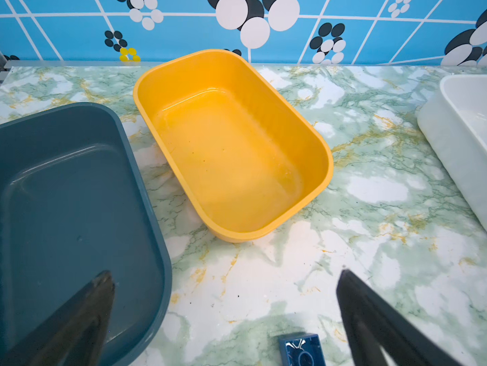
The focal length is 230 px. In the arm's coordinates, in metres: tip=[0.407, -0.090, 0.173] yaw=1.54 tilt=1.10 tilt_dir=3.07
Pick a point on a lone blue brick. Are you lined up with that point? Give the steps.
Lone blue brick: at (302, 351)
Going straight down, the gripper lands at: (210, 309)
Gap right in the picture ~ 0.079 m
Gap up in the picture ~ -0.030 m
Picture right, in the arm's axes = (cos(yaw), sin(yaw)) = (cos(1.54), sin(1.54)) = (0.031, 1.000)
Picture up, in the arm's axes = (-sin(yaw), cos(yaw)) = (-1.000, 0.031)
Move = gap right * picture right + gap up * picture up = 0.079 * (0.031, 1.000) + (-0.030) * (-1.000, 0.031) = (0.032, 0.078) m
Goal = tip + move = (0.407, -0.090) + (0.032, 0.078) = (0.439, -0.012) m
Length of the move = sqrt(0.032**2 + 0.078**2) = 0.084 m
Lined up (within 0.02 m)? 0.084 >= 0.02, so no
